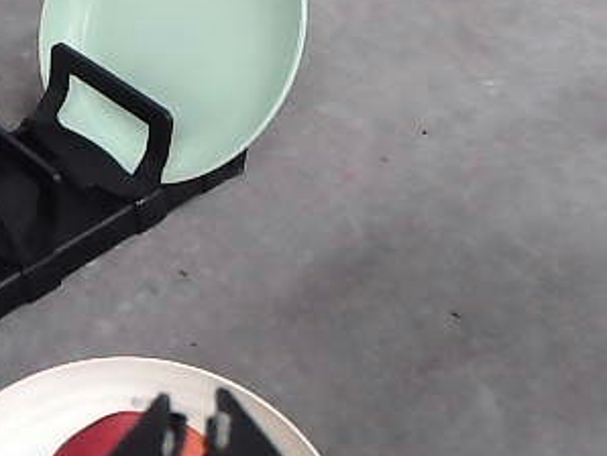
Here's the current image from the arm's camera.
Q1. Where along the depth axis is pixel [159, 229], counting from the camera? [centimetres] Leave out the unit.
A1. 58.7

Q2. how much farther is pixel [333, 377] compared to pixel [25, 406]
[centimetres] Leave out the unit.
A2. 7.8

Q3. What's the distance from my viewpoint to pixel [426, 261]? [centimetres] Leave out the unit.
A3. 61.4

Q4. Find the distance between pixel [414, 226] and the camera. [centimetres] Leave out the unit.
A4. 63.6

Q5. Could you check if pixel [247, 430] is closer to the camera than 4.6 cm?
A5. No

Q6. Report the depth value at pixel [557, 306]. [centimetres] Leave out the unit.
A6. 60.5

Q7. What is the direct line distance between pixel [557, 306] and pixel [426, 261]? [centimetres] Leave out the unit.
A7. 8.3

